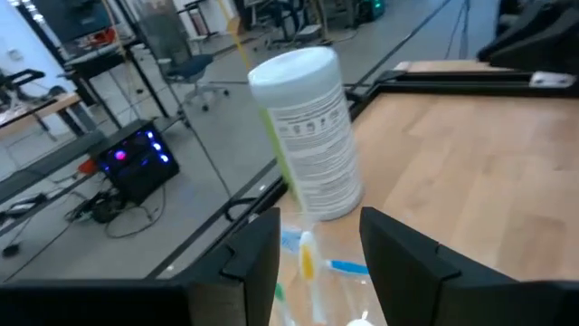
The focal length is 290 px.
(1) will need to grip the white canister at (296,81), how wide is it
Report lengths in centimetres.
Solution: To fit around the white canister at (296,81), the fingers should spread 9.8 cm.
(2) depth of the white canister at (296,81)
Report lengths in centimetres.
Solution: The white canister at (296,81) appears at a camera distance of 30.1 cm.
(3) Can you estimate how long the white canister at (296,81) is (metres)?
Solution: The object referred to as the white canister at (296,81) is roughly 0.223 m long.
